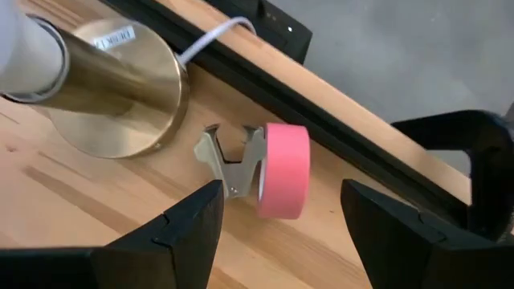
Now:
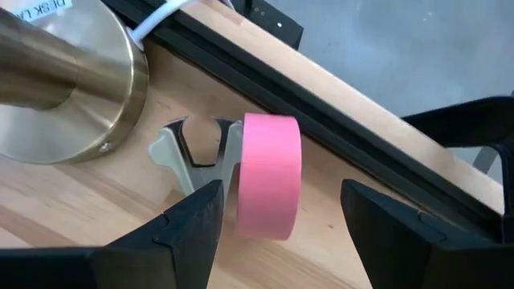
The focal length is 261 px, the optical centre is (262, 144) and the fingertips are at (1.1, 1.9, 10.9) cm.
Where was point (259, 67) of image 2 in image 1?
[276, 85]
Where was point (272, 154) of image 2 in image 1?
[290, 155]
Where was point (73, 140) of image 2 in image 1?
[134, 141]
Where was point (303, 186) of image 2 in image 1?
[310, 180]
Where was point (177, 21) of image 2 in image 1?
[213, 48]
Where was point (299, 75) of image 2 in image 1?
[310, 91]
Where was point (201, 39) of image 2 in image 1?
[231, 62]
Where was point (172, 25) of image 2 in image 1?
[209, 51]
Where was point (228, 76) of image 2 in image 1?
[251, 91]
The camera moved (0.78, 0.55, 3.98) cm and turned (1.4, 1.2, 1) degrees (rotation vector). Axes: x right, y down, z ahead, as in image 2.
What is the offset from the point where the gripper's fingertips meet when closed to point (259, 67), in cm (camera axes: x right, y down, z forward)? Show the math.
Match in image 1: (276, 85)
Lens distortion: small
Without the rotation = (276, 85) rotated by (-1.4, -1.2, -1) degrees = (269, 92)
Parallax in y = 92 - 67 = 25 px
Pixels from centre = 92 - 144 = -52 px
Depth = (focal length × move down - pixels from centre × move ahead) / parallax = (261 × 0.55 - (-52) × 3.98) / 25 = (143.55 - (-206.96)) / 25 = 350.51 / 25 = 14.0 cm
Right of the camera = (x - centre x) × depth / focal length = (259 - 262) × 14.0 / 261 = -0.2 cm
Down from the camera = (y - centre y) × depth / focal length = (67 - 144) × 14.0 / 261 = -4.1 cm
Offset = (right, down, depth) - fingertips = (-0.2, -4.1, 14.0) - (1.1, 1.9, 10.9) = (-1.3, -6.0, 3.1) cm
Between the fingers? no
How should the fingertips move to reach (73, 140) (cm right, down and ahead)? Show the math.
Match in image 1: (134, 141)
Lens distortion: small
Without the rotation = (134, 141) rotated by (-1.4, -1.2, -1) degrees = (127, 150)
Parallax in x = 127 - 73 = 54 px
Pixels from centre = 127 - 262 = -135 px
Depth = (focal length × move right - pixels from centre × move ahead) / parallax = (261 × 0.78 - (-135) × 3.98) / 54 = (203.58 - (-537.3)) / 54 = 740.88 / 54 = 13.7 cm
Right of the camera = (x - centre x) × depth / focal length = (73 - 262) × 13.7 / 261 = -9.9 cm
Down from the camera = (y - centre y) × depth / focal length = (140 - 144) × 13.7 / 261 = -0.2 cm
Offset = (right, down, depth) - fingertips = (-9.9, -0.2, 13.7) - (1.1, 1.9, 10.9) = (-11.0, -2.1, 2.8) cm
Between the fingers? no
